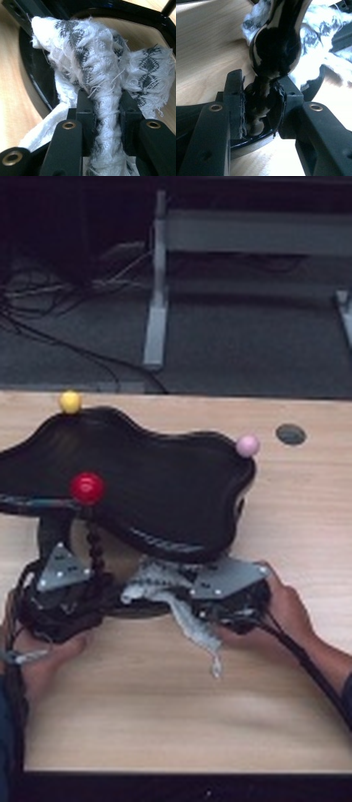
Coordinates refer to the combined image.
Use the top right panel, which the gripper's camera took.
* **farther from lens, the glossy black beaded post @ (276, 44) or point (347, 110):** point (347, 110)
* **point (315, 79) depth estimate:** 15.6 cm
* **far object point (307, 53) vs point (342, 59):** point (342, 59)
